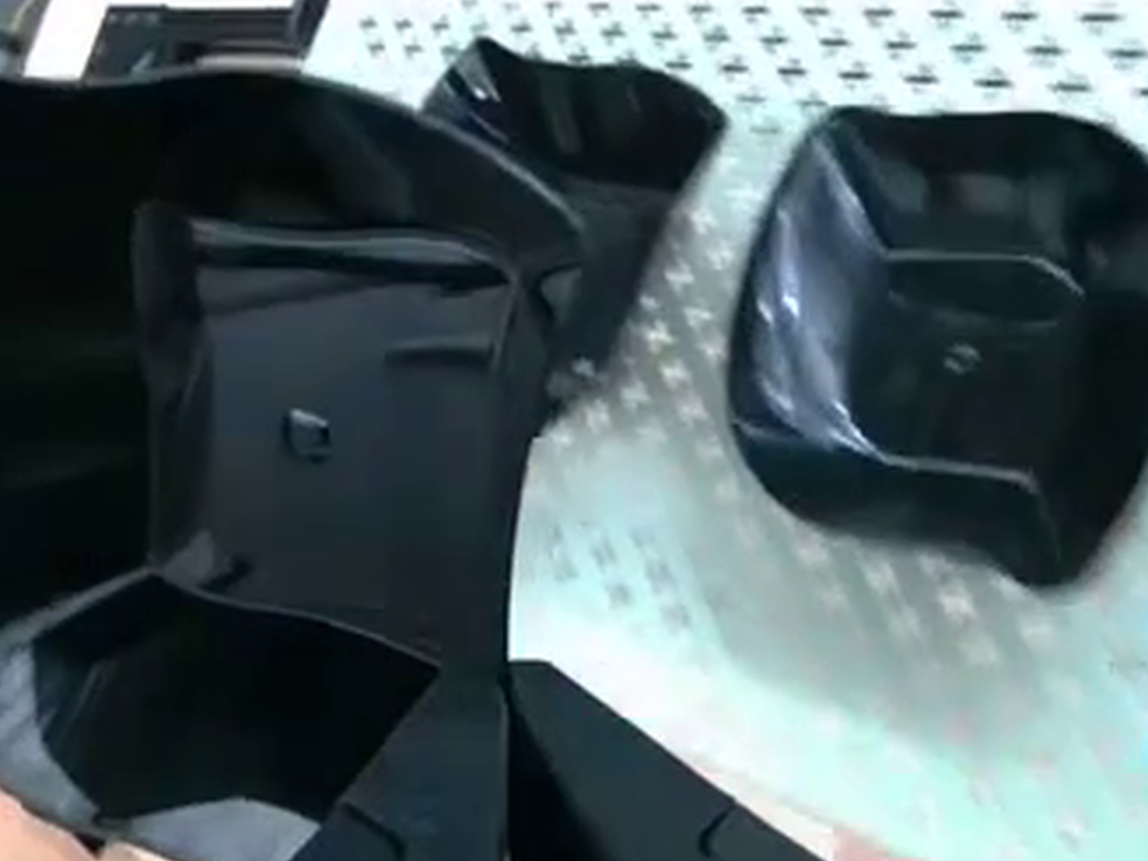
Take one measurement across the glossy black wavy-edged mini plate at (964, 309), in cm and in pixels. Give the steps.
Physical size ~ 8.7 cm
Edge pixels: (901, 540), (1024, 113)
Apparent size = sqrt((1024 - 901)**2 + (540 - 113)**2) = 444 px
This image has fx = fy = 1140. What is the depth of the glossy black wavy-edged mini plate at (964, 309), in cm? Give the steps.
Distance from the camera = focal length * physical size / apparent size = 1140 * 8.7 / 444 = 22.3 cm
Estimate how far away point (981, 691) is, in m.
0.225
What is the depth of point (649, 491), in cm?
27.8
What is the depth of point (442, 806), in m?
0.074
